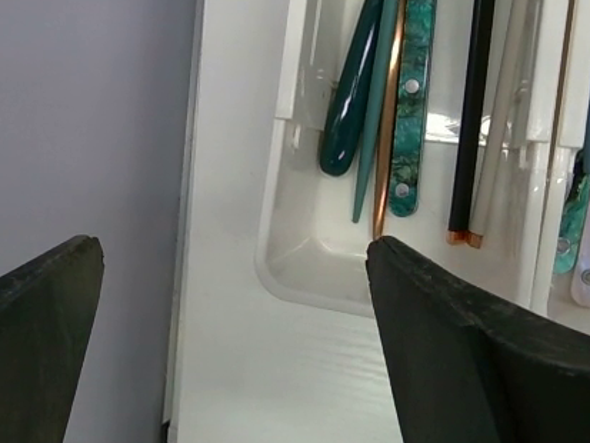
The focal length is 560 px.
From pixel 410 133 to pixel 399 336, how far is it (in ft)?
0.47

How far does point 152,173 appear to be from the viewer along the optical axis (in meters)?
0.31

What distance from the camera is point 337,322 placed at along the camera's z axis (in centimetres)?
27.6

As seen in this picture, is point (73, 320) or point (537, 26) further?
point (537, 26)

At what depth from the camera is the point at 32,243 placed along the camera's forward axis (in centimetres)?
23.1

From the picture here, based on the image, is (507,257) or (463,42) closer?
(507,257)

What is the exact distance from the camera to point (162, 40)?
30.0 centimetres

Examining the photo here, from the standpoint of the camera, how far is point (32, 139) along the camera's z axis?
222mm

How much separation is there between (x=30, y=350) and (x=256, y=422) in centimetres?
20.7

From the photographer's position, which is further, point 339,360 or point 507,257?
point 339,360

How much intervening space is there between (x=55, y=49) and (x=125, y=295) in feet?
0.45

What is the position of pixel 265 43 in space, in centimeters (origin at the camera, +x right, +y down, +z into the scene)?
(-1.5, -9.0, 27.8)

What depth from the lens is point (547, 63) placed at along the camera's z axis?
0.19 meters

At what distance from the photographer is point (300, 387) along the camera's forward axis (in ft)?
0.93

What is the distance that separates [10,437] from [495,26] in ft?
0.74

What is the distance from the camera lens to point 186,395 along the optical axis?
0.995 feet

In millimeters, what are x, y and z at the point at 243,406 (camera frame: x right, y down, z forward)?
(-27, 95, 294)

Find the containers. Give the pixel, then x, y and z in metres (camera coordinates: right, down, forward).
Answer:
[285,260], at (-0.005, 0.016, 0.235)
